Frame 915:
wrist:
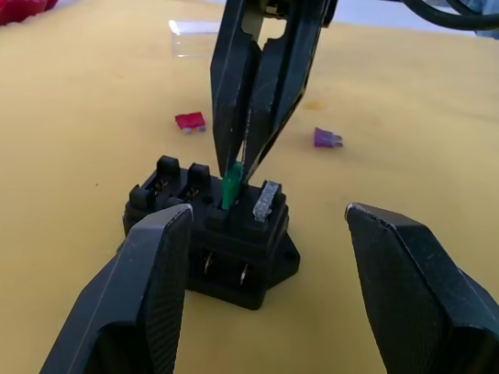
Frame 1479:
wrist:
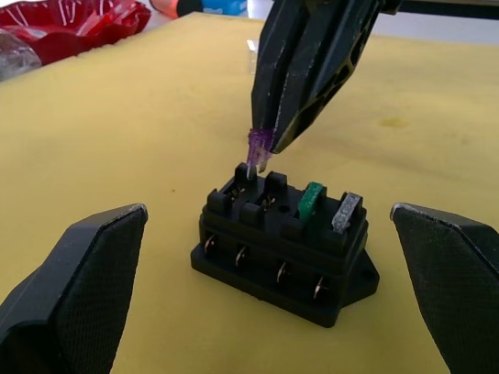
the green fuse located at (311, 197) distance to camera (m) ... 0.139
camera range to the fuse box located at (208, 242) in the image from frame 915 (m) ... 0.140
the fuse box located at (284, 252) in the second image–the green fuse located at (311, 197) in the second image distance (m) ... 0.023
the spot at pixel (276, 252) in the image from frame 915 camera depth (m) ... 0.151
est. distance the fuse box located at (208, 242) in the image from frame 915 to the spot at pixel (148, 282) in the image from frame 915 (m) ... 0.079
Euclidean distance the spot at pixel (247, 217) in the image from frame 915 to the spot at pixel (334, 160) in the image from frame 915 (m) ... 0.108
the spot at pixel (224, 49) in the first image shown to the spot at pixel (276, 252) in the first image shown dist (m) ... 0.083
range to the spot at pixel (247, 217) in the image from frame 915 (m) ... 0.139
